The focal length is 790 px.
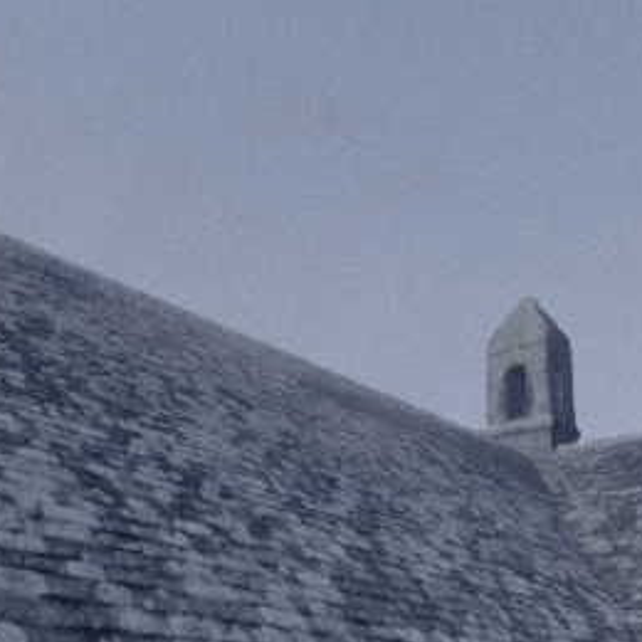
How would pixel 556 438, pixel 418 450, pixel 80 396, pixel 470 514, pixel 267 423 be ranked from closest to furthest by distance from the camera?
pixel 80 396 → pixel 267 423 → pixel 470 514 → pixel 418 450 → pixel 556 438

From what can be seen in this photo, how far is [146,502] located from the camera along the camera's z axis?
20.1 ft

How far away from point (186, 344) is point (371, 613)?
18.1ft

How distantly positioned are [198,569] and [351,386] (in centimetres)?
878

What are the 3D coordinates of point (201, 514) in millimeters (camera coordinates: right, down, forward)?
(-993, 1644, 6462)

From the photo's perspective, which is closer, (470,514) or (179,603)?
(179,603)

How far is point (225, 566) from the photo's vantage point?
19.5ft

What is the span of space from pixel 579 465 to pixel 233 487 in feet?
35.7

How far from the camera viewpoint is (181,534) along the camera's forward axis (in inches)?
236

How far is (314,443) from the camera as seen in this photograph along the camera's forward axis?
393 inches

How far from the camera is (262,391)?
1098cm

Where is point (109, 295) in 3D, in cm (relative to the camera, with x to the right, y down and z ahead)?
(-296, -30, 1115)

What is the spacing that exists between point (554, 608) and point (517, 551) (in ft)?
4.21

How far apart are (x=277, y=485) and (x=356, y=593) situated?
5.15 feet

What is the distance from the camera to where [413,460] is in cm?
1190

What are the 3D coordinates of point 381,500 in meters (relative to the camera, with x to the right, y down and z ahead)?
(0.73, 2.20, 9.35)

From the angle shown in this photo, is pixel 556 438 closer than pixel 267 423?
No

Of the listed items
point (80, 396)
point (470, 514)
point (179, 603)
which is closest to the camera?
point (179, 603)

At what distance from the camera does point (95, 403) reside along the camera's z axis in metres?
7.40

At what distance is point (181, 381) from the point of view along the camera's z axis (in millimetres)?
9430

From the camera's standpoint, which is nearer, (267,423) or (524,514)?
(267,423)

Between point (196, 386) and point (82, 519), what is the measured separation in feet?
13.7

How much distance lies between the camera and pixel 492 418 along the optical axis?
61.6 ft
